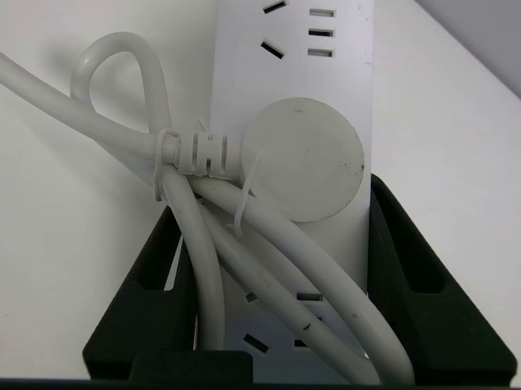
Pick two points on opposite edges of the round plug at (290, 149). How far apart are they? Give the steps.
Physical size ~ 3.5 cm
Edge pixels: (251, 123), (355, 193)
Size in the image = sqrt((355 - 251)**2 + (193 - 123)**2) = 125 px
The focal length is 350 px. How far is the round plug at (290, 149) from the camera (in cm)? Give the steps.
Depth = focal length * physical size / size in the image = 350 * 3.5 / 125 = 9.8 cm
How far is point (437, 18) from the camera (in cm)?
20.4
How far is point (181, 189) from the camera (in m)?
0.094
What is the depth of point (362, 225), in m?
0.105
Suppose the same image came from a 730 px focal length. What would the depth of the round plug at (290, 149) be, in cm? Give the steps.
Depth = focal length * physical size / size in the image = 730 * 3.5 / 125 = 20.4 cm
